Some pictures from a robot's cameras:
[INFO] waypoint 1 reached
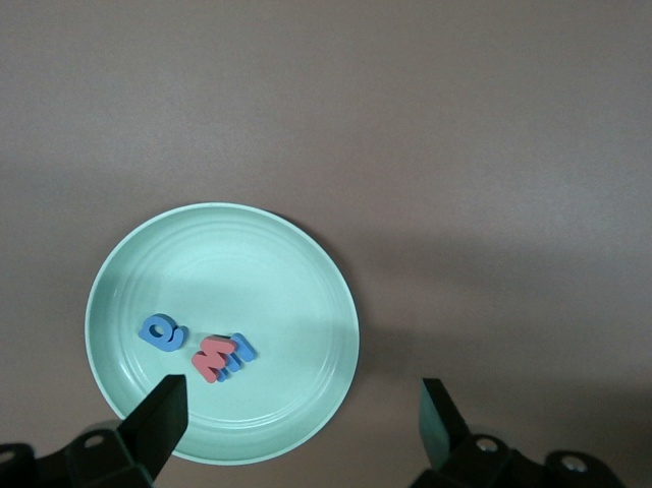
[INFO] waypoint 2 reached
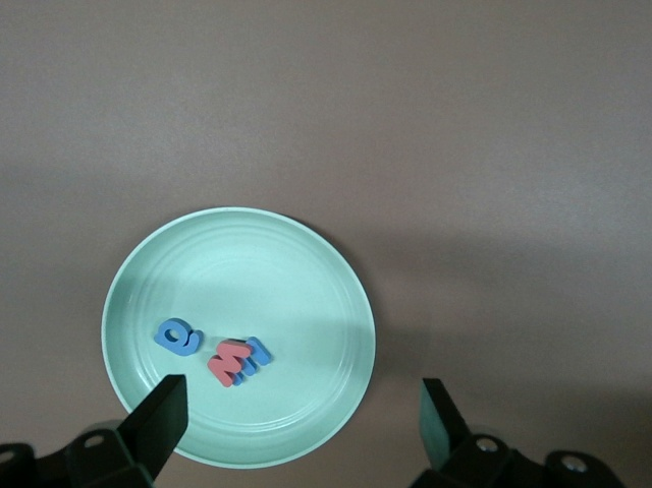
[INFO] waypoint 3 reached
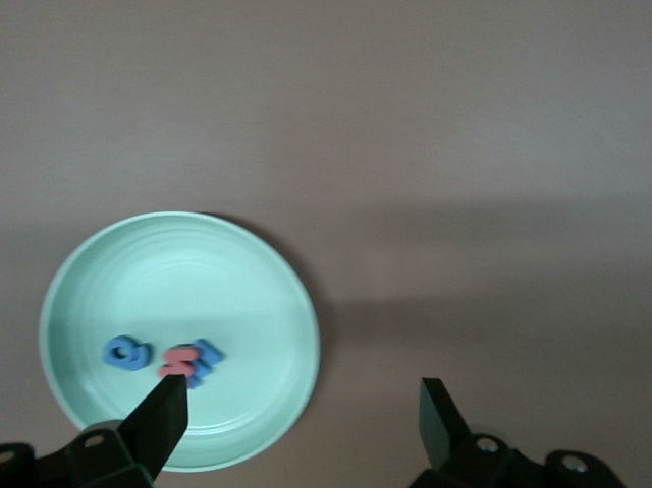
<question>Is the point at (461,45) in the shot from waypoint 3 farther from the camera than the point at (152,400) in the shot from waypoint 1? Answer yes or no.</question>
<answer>Yes</answer>
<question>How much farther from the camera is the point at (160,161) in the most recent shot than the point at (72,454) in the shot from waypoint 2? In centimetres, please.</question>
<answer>19.4 cm</answer>
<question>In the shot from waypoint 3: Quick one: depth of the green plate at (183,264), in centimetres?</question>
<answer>29.9 cm</answer>
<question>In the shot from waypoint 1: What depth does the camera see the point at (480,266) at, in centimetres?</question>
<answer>30.8 cm</answer>
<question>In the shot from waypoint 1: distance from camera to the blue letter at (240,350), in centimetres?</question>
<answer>30.3 cm</answer>
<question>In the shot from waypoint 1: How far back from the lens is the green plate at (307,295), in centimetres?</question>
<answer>30.3 cm</answer>
